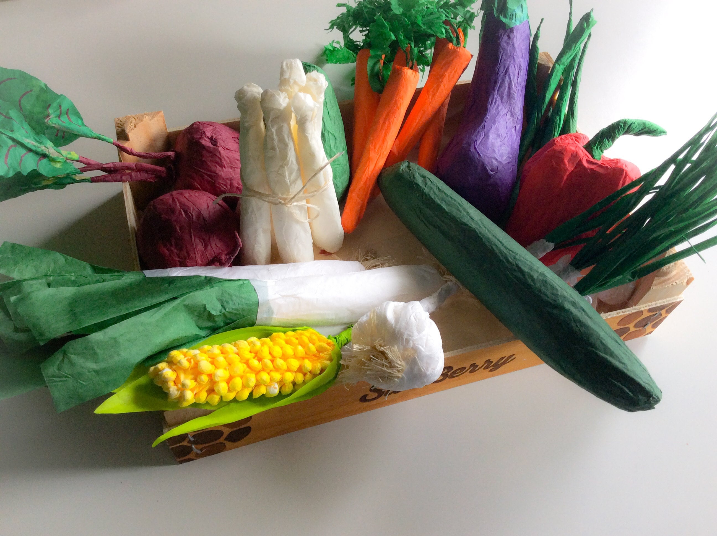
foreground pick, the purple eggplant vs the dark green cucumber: The dark green cucumber.
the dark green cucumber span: 25 centimeters.
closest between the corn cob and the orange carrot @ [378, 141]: The corn cob.
